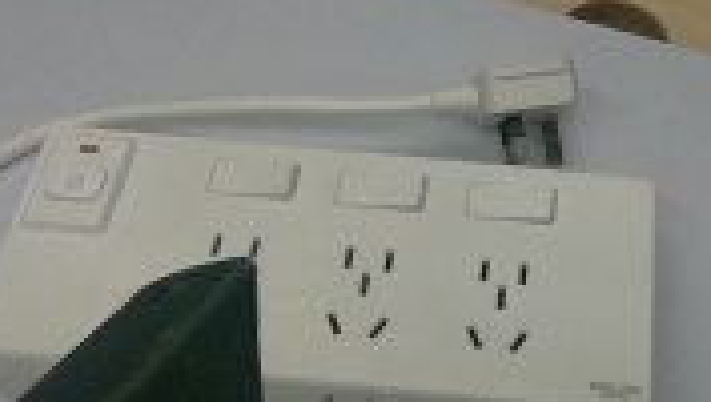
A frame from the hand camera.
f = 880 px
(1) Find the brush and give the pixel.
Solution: I don't see the brush anywhere in the frame.
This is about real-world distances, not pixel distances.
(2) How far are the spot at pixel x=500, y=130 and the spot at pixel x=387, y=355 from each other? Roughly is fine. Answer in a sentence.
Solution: Going straight from the spot at pixel x=500, y=130 to the spot at pixel x=387, y=355 covers 10 cm.
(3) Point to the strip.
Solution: x=323, y=287
